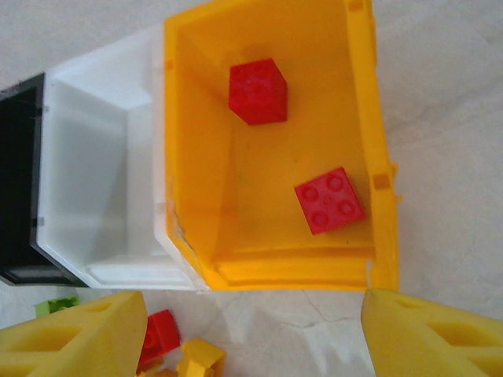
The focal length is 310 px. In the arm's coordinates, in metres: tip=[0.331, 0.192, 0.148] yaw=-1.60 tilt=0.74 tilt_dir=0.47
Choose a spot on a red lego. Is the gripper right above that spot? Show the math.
Red lego: at (161, 341)
Going straight down, the gripper lands at: (317, 275)
Gap right in the picture ≈ -0.129 m
Gap up in the picture ≈ -0.057 m
Picture right, in the arm's axes = (cos(yaw), sin(yaw)) = (cos(-1.60), sin(-1.60)) = (-0.029, -1.000)
Picture up, in the arm's axes = (-sin(yaw), cos(yaw)) = (1.000, -0.029)
Move = gap right * picture right + gap up * picture up = -0.129 * (-0.029, -1.000) + (-0.057) * (1.000, -0.029) = (-0.053, 0.131) m
New position = tip + move = (0.331, 0.192) + (-0.053, 0.131) = (0.278, 0.323) m
Length of the move = sqrt((-0.053)^2 + 0.131^2) = 0.141 m
Lined up (within 0.02 m)? 0.141 >= 0.02, so no
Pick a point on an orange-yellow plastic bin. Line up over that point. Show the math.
Orange-yellow plastic bin: at (238, 227)
Going straight down, the gripper lands at: (317, 275)
Gap right in the picture ≈ -0.069 m
Gap up in the picture ≈ 0.031 m
Picture right, in the arm's axes = (cos(yaw), sin(yaw)) = (cos(-1.60), sin(-1.60)) = (-0.029, -1.000)
Picture up, in the arm's axes = (-sin(yaw), cos(yaw)) = (1.000, -0.029)
Move = gap right * picture right + gap up * picture up = -0.069 * (-0.029, -1.000) + 0.031 * (1.000, -0.029) = (0.033, 0.068) m
New position = tip + move = (0.331, 0.192) + (0.033, 0.068) = (0.364, 0.260) m
Length of the move = sqrt(0.033^2 + 0.068^2) = 0.076 m
Lined up before moving (within 0.02 m)? 0.076 >= 0.02, so no
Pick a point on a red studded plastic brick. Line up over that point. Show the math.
Red studded plastic brick: at (331, 204)
Going straight down, the gripper lands at: (317, 275)
Gap right in the picture ≈ 0.009 m
Gap up in the picture ≈ 0.040 m
Picture right, in the arm's axes = (cos(yaw), sin(yaw)) = (cos(-1.60), sin(-1.60)) = (-0.029, -1.000)
Picture up, in the arm's axes = (-sin(yaw), cos(yaw)) = (1.000, -0.029)
Move = gap right * picture right + gap up * picture up = 0.009 * (-0.029, -1.000) + 0.040 * (1.000, -0.029) = (0.040, -0.010) m
New position = tip + move = (0.331, 0.192) + (0.040, -0.010) = (0.371, 0.182) m
Length of the move = sqrt(0.040^2 + (-0.010)^2) = 0.041 m
Lined up before moving (within 0.02 m)? 0.041 >= 0.02, so no
